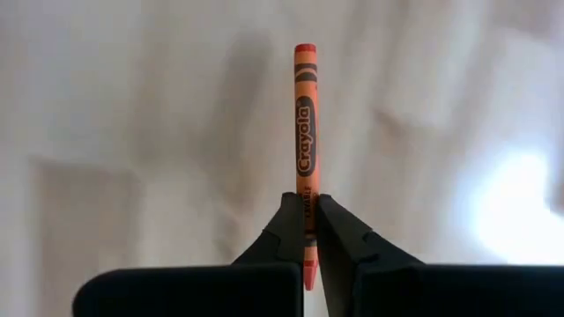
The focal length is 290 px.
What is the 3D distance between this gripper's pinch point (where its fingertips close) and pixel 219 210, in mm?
47

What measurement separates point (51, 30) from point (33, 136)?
0.135 ft

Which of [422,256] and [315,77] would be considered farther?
[422,256]

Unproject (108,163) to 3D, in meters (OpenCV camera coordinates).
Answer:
(-0.074, 0.002, 0.117)

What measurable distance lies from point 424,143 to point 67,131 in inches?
6.22

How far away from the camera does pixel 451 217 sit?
15.5cm

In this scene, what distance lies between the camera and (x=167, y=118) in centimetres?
11.7

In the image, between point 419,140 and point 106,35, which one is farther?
point 419,140

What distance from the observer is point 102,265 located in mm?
127

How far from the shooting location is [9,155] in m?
0.11

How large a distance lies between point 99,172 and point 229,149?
0.05 metres

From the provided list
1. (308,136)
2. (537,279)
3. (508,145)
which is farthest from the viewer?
(508,145)

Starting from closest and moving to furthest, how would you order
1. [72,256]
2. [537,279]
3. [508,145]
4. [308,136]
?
[537,279], [308,136], [72,256], [508,145]

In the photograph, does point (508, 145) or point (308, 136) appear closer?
point (308, 136)

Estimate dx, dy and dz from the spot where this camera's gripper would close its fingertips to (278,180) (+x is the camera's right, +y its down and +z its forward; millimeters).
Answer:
(-15, -8, 23)

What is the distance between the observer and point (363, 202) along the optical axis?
0.14m

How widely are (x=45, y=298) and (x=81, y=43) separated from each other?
0.11 metres

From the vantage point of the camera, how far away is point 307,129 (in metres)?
0.10

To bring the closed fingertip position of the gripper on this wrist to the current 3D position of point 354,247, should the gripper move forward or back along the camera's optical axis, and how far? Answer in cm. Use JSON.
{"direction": "back", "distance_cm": 4.3}

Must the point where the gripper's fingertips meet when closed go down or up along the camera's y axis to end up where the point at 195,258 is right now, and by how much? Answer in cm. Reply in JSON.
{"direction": "down", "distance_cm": 2.9}

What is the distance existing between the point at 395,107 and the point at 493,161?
0.221ft

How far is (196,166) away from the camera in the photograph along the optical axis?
4.89 inches

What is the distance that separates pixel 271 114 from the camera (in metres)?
0.12

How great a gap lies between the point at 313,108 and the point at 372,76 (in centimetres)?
4.7

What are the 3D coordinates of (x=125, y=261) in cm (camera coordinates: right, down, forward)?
(-7.4, 4.7, 12.9)

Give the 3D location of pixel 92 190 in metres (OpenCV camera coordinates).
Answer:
(-0.082, 0.014, 0.119)

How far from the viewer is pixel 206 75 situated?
116 mm
